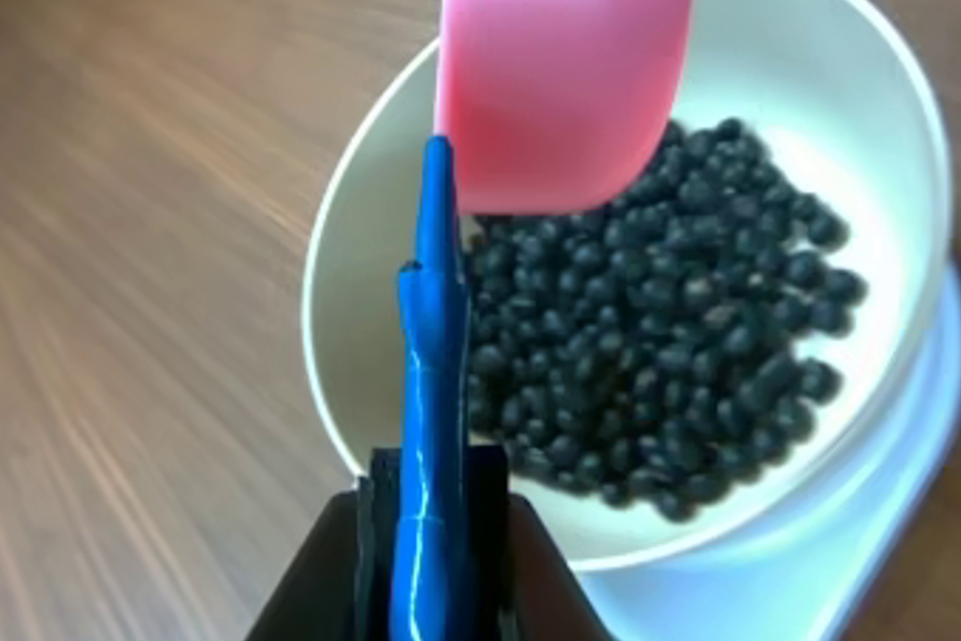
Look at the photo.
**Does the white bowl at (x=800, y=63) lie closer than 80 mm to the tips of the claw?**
no

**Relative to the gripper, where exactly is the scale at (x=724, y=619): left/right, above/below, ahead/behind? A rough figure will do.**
right 75 mm, down 129 mm, forward 102 mm

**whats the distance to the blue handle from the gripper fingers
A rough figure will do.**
around 24 mm

